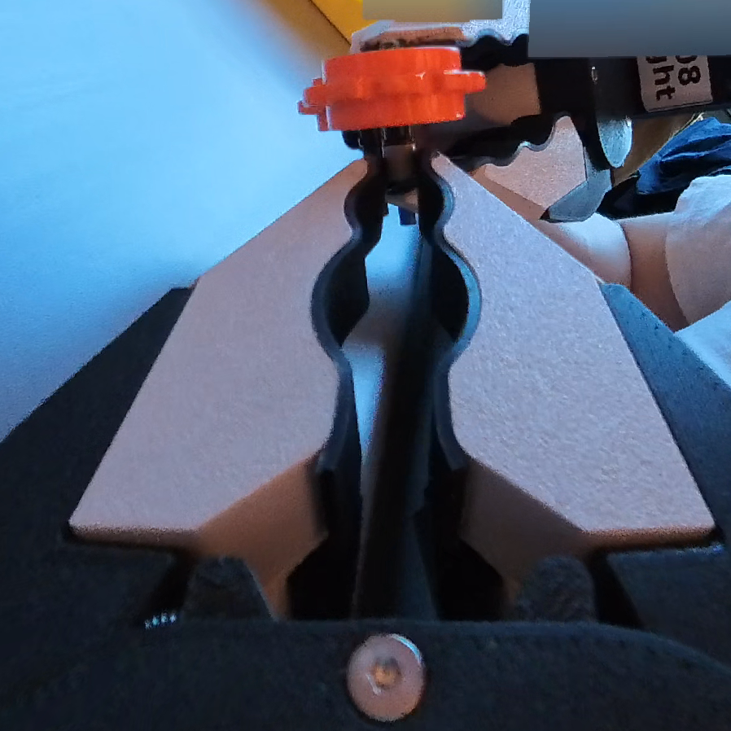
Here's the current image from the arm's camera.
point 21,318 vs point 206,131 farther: Point 206,131.
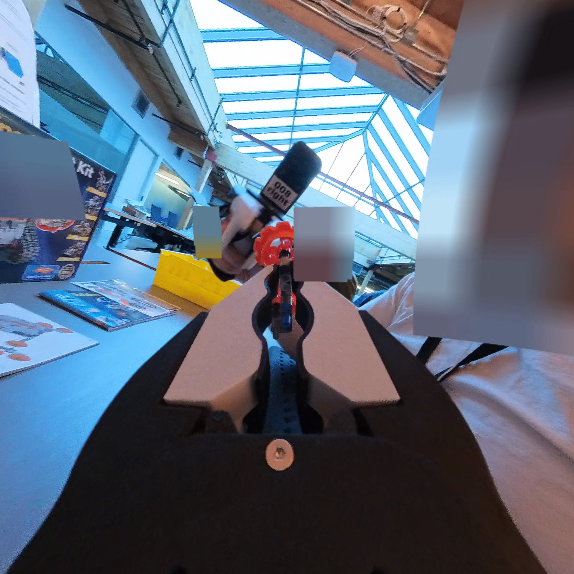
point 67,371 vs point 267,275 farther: Point 67,371.
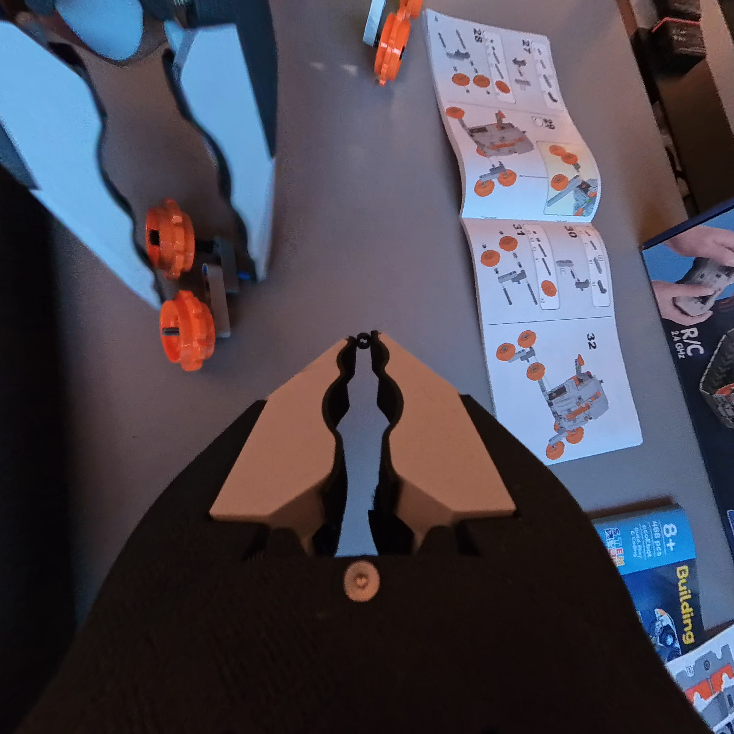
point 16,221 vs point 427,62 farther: Point 427,62.
